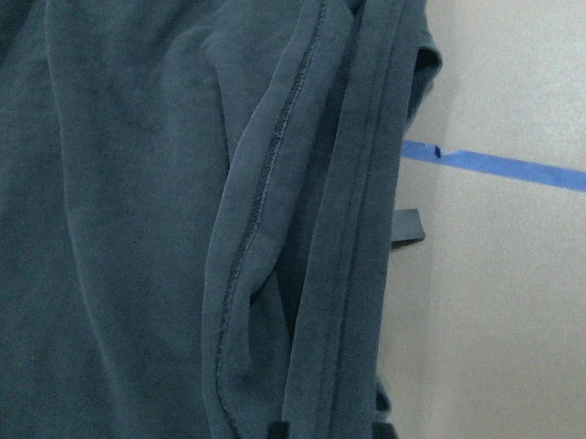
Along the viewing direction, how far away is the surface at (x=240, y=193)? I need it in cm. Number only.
21.9
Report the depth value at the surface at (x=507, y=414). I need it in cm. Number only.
17.8
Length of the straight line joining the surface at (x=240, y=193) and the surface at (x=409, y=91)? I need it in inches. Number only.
4.0
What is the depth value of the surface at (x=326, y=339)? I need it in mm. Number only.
189
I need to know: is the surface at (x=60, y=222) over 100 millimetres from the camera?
Yes.
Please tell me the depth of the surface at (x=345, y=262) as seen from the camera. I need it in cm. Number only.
19.9
